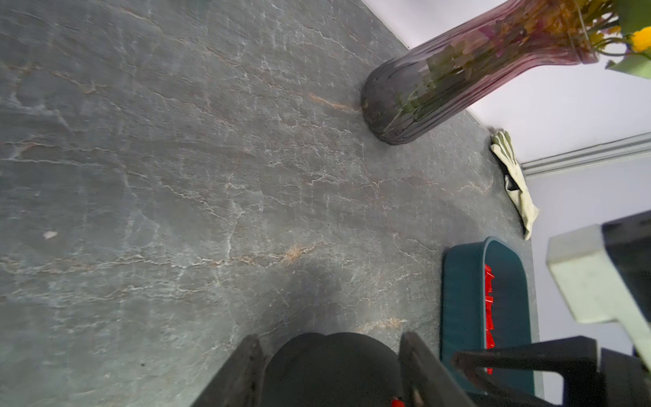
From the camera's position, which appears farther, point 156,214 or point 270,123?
point 270,123

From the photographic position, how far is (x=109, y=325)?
0.173 m

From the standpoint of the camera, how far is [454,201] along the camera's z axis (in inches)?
18.53

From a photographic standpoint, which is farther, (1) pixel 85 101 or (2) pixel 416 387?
(1) pixel 85 101

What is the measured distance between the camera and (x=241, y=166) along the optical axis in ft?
0.794

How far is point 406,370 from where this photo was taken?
91 millimetres

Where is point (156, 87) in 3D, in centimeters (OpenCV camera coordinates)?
(-13.3, -8.5, 20.9)

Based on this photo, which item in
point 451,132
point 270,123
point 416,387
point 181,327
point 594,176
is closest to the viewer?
point 416,387

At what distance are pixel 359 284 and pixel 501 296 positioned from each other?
311 mm

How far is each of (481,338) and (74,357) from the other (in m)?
0.388

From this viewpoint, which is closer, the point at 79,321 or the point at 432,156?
the point at 79,321

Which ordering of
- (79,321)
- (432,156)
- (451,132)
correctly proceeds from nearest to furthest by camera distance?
1. (79,321)
2. (432,156)
3. (451,132)

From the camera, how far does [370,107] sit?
1.141 ft

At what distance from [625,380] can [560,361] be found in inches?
1.15

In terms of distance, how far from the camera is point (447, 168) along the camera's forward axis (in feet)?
1.554

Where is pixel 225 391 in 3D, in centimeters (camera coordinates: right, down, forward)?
(-2.5, 4.4, 6.9)

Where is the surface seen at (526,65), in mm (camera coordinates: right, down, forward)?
(184, -119, 242)

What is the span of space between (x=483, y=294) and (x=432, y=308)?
7.0cm

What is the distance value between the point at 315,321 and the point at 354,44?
0.335 metres

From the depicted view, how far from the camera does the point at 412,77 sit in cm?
30.5

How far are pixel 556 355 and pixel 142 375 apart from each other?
9.83 inches

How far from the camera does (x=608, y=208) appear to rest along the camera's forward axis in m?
0.645

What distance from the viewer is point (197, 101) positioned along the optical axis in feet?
0.745
